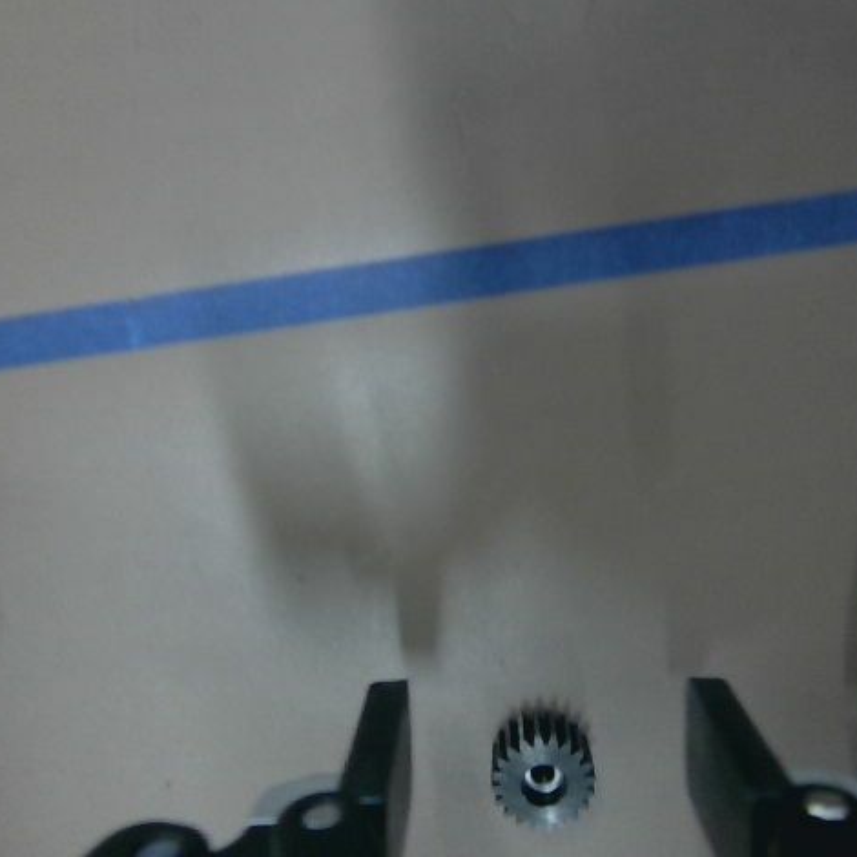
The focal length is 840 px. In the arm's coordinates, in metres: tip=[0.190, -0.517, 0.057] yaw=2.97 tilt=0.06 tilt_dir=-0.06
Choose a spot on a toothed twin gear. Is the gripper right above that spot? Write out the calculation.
Toothed twin gear: pixel (542, 764)
Going straight down, the gripper lands at: (545, 686)
Gap right in the image: about 0.000 m
Gap up in the image: about -0.016 m
Image right, in the arm's axes = (cos(yaw), sin(yaw)) = (cos(2.97), sin(2.97)) = (-0.985, 0.171)
Image up, in the arm's axes = (-sin(yaw), cos(yaw)) = (-0.171, -0.985)
Move = gap right * image right + gap up * image up = 0.000 * (-0.985, 0.171) + (-0.016) * (-0.171, -0.985) = (0.003, 0.016) m
New position = tip + move = (0.190, -0.517) + (0.003, 0.016) = (0.193, -0.501) m
Length of the move = sqrt(0.003^2 + 0.016^2) = 0.016 m
Lined up (within 0.02 m)? 0.016 < 0.02, so yes
